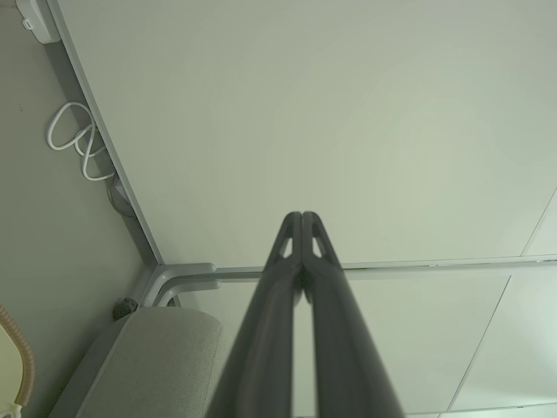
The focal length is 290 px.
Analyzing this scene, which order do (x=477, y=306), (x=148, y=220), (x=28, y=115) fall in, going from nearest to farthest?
(x=28, y=115) → (x=148, y=220) → (x=477, y=306)

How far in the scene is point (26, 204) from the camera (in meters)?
0.583

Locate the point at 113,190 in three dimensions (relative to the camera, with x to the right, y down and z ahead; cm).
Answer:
(-45.6, -5.2, 83.1)

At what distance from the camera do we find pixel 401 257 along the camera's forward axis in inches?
34.17

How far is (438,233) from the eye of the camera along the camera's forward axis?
80.0cm

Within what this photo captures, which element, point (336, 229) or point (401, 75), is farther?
point (336, 229)

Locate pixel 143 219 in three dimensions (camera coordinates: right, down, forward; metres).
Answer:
(-0.383, 0.028, 0.851)

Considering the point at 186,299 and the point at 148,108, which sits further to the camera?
the point at 186,299

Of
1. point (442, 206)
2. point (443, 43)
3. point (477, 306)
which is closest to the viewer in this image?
point (443, 43)

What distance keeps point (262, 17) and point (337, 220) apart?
1.729 feet

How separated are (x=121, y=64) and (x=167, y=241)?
1.616ft

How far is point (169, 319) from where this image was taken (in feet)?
2.276

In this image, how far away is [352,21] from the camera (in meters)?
0.525

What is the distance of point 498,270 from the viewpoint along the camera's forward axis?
2.714 feet

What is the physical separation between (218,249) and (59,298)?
389mm

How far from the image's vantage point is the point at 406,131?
2.090 ft

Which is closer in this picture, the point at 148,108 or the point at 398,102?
the point at 398,102

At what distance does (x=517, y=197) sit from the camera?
70.6 centimetres

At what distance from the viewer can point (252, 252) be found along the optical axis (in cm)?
90.2

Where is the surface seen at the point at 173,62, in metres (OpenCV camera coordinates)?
(-0.218, -0.305, 0.601)

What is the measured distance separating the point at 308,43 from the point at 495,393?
1785 mm

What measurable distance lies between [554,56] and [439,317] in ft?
2.845

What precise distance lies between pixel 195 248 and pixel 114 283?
0.230 meters
